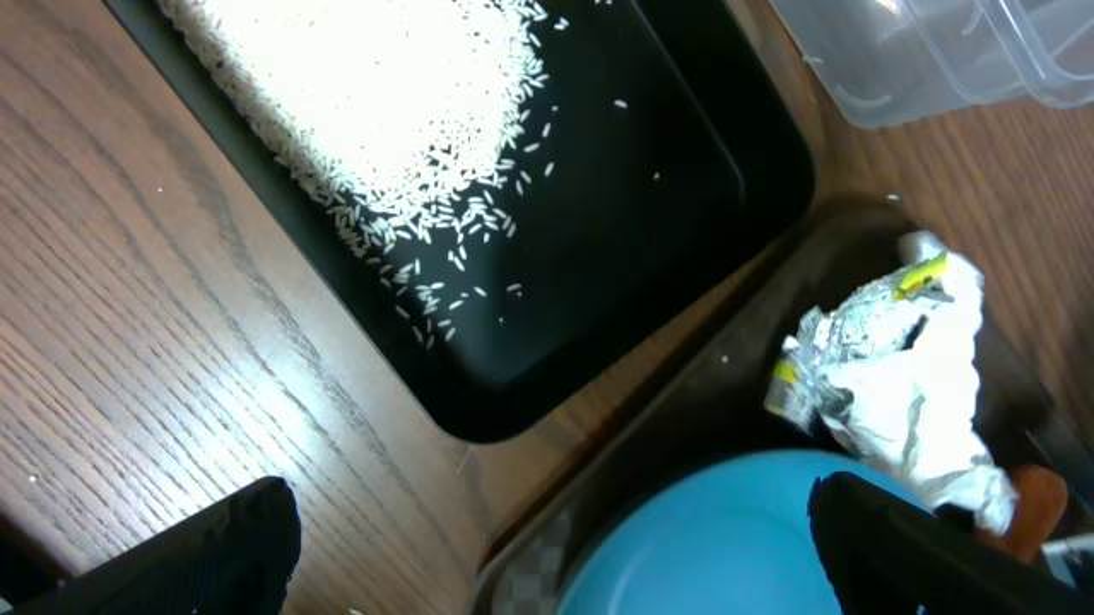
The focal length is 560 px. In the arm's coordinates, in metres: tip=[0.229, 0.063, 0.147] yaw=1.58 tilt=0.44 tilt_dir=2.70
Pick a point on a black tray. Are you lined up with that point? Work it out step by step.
Black tray: at (633, 240)
Going straight down, the gripper lands at: (478, 360)
Error right in the picture ≈ 0.071 m
Error up in the picture ≈ 0.055 m
Picture right, in the arm's axes = (cos(yaw), sin(yaw)) = (cos(1.58), sin(1.58)) = (-0.009, 1.000)
Picture up, in the arm's axes = (-sin(yaw), cos(yaw)) = (-1.000, -0.009)
Move = error right · picture right + error up · picture up = 0.071 · (-0.009, 1.000) + 0.055 · (-1.000, -0.009) = (-0.056, 0.071) m
Target = tip + move = (0.229, 0.063) + (-0.056, 0.071) = (0.173, 0.134) m
Distance to move = √((-0.056)² + 0.071²) = 0.090 m
Lined up (within 0.02 m)? 0.090 ≥ 0.02, so no
